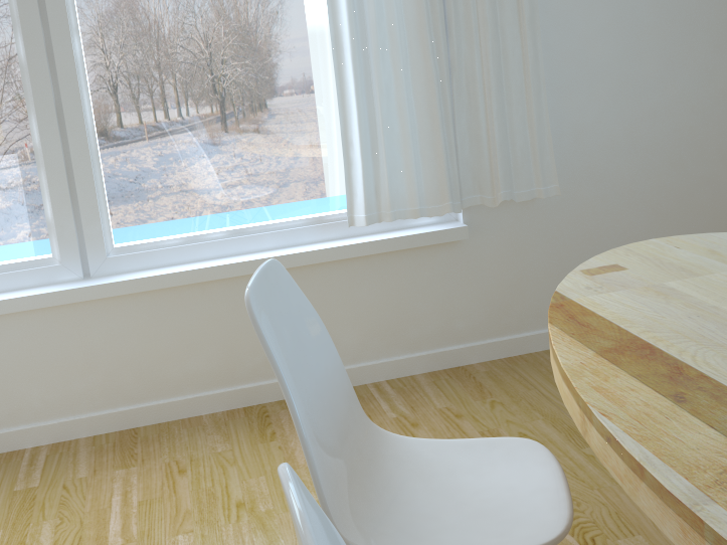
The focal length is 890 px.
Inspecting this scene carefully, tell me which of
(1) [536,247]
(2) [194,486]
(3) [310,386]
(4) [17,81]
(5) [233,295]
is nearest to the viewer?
(3) [310,386]

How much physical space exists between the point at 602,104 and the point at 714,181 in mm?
580

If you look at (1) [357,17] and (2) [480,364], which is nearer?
(1) [357,17]

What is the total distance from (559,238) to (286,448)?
4.32 feet

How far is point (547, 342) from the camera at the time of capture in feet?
11.5

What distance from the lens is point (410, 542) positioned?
1489 millimetres

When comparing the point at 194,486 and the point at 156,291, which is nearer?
the point at 194,486

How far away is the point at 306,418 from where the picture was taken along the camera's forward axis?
154cm

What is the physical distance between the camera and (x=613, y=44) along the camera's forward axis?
129 inches

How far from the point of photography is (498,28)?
3094mm

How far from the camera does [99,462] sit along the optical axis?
294cm

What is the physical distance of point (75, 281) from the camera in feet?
10.0

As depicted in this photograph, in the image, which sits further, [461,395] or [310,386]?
[461,395]

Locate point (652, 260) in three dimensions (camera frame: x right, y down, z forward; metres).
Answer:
(0.62, -0.03, 1.95)

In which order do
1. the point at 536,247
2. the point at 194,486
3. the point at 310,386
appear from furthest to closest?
the point at 536,247
the point at 194,486
the point at 310,386

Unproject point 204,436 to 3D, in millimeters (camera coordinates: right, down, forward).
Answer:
(-538, 553, 3045)

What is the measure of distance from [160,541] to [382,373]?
1.16 m

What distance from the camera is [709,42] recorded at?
3.38 m

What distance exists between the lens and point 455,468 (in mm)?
1724

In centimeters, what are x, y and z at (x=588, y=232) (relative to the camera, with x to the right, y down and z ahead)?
(86, -15, 344)

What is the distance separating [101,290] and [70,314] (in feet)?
0.49

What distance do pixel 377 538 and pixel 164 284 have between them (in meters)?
1.74

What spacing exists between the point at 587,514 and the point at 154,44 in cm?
200
